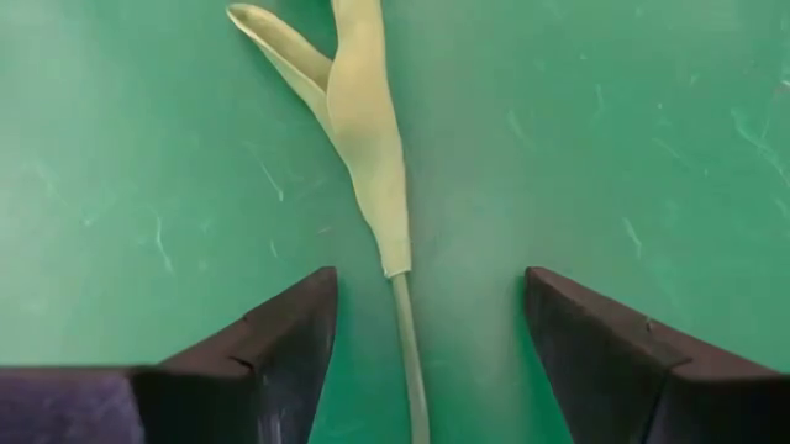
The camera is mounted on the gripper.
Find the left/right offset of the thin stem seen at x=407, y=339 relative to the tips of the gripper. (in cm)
left by 0.7 cm
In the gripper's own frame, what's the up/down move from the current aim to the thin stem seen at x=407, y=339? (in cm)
down by 1.4 cm
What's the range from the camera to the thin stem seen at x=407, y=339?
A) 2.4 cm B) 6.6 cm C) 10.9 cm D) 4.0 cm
C) 10.9 cm
